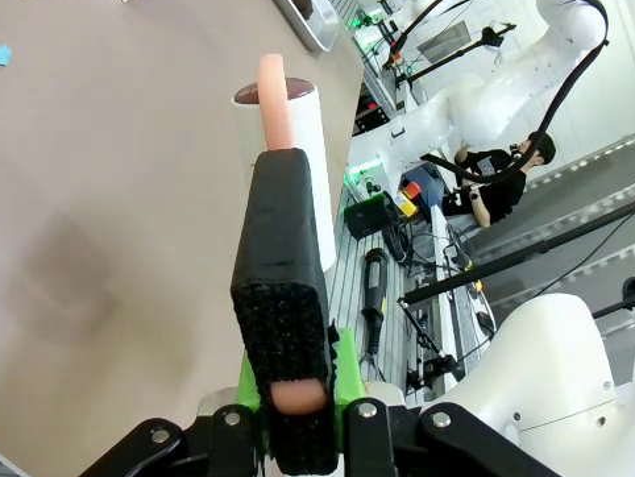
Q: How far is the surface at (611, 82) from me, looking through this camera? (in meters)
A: About 3.675 m from the camera.
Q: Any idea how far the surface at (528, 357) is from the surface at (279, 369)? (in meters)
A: That's roughly 0.385 m.
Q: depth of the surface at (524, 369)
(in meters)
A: Approximately 0.413 m.
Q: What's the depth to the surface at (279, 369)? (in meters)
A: Close to 0.104 m.
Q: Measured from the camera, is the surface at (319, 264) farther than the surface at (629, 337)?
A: No
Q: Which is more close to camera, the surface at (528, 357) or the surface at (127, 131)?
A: The surface at (127, 131) is closest.
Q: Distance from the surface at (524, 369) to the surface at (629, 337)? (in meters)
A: Roughly 3.035 m in a straight line.
